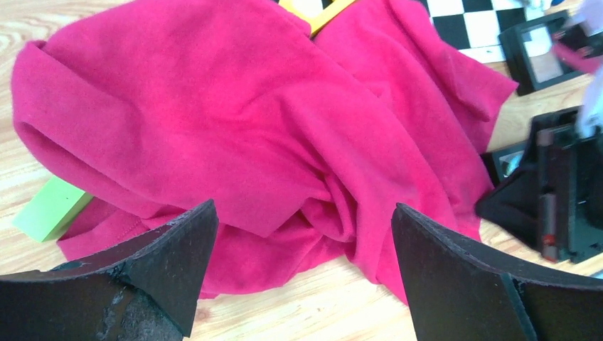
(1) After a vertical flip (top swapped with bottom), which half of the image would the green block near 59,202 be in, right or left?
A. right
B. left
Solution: B. left
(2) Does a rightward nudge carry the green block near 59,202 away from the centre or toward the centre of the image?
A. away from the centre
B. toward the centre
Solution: B. toward the centre
